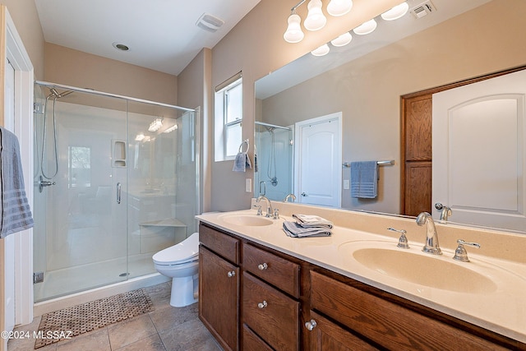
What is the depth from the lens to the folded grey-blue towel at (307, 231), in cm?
117.1
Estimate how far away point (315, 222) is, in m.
1.224
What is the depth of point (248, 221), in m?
1.757
